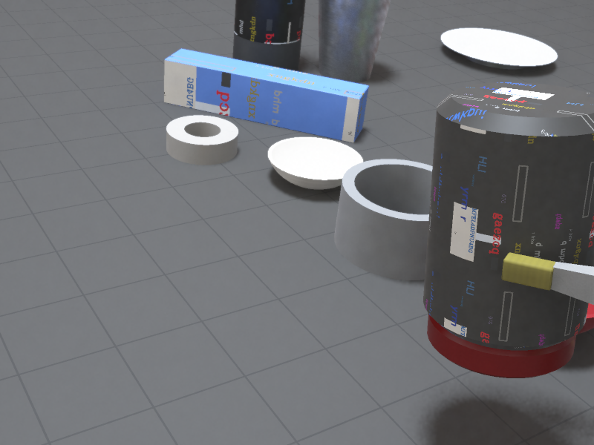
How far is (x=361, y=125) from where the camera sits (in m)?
0.755

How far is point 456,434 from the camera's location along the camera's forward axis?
41.8cm

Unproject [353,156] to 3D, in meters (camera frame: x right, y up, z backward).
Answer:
(0.048, 0.056, -0.666)

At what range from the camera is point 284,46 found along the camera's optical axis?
0.845 metres

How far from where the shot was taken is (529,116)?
314mm

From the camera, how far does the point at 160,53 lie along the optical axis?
89.9cm

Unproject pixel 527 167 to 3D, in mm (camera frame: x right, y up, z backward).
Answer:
(93, 22, -314)

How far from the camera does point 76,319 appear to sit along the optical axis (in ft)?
1.546

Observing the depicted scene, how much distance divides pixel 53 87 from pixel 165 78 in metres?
0.117

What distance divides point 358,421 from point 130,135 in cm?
38.4

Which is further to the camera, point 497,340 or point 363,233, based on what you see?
point 363,233

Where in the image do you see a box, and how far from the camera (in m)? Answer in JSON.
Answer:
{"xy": [266, 94], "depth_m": 0.735}

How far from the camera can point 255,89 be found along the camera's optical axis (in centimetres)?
73.6

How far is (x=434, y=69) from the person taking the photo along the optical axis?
3.092 ft

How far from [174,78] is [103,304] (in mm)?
331

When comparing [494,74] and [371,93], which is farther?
[494,74]

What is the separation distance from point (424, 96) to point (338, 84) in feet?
0.521

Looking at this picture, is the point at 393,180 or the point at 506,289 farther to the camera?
the point at 393,180
